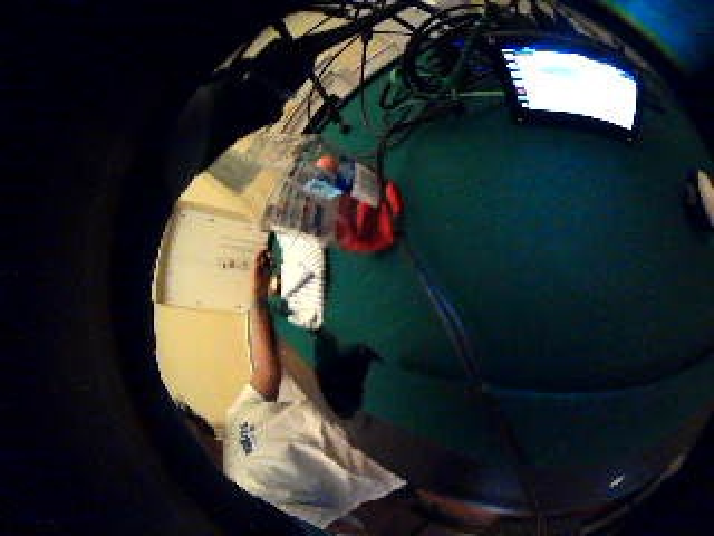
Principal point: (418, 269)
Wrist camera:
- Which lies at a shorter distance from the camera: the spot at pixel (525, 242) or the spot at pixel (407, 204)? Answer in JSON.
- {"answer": "spot at pixel (525, 242)"}
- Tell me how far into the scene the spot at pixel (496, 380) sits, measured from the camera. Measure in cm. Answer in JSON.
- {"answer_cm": 12.6}
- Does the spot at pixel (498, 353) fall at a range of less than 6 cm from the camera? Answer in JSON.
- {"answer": false}
